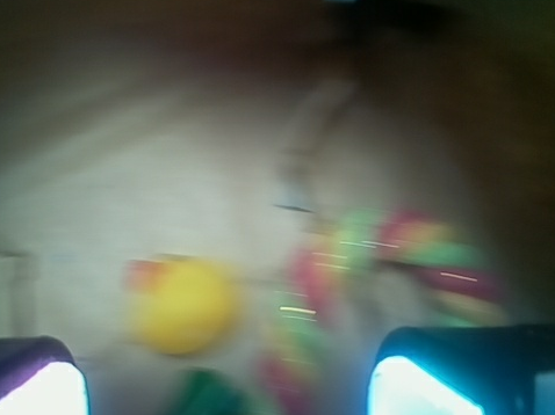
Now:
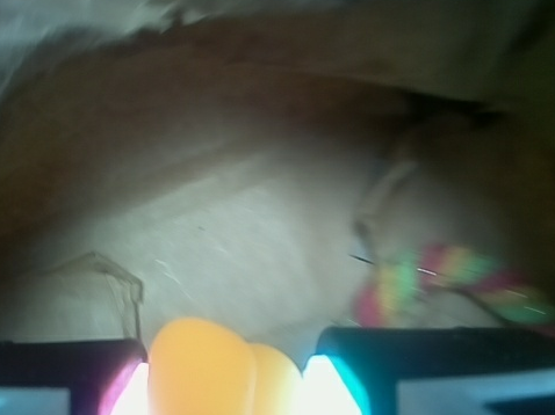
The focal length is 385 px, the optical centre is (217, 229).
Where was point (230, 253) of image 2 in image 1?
[136, 213]
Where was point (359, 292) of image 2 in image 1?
[292, 248]
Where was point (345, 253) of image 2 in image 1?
[274, 203]
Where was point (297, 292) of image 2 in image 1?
[218, 254]
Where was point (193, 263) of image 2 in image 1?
[92, 229]
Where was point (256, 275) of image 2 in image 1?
[167, 237]
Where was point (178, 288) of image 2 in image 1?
[74, 259]
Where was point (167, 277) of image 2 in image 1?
[61, 247]
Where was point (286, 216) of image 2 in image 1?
[201, 164]
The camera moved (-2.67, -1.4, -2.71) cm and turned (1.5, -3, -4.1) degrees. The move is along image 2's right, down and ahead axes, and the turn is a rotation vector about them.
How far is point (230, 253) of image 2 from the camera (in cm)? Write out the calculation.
Same point in image 1: (136, 213)
Lens distortion: small
With the camera's turn undone = (136, 213) rotated by (-1.5, 3, 4.1) degrees = (158, 218)
Parallax in x = 158 − 230 = -72 px
Pixels from centre = 158 − 217 = -59 px
Depth = (focal length × move right − pixels from centre × move ahead) ÷ parallax = (385 × (-2.67) − (-59) × (-2.71)) ÷ (-72) = (-1027.95 − 159.89) ÷ (-72) = -1187.84 ÷ (-72) = 16.5 cm
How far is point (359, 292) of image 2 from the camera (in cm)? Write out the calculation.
Same point in image 1: (292, 248)
Lens distortion: small
With the camera's turn undone = (292, 248) rotated by (-1.5, 3, 4.1) degrees = (311, 265)
Parallax in x = 311 − 359 = -48 px
Pixels from centre = 311 − 217 = 94 px
Depth = (focal length × move right − pixels from centre × move ahead) ÷ parallax = (385 × (-2.67) − 94 × (-2.71)) ÷ (-48) = (-1027.95 − (-254.74)) ÷ (-48) = -773.21 ÷ (-48) = 16.1 cm
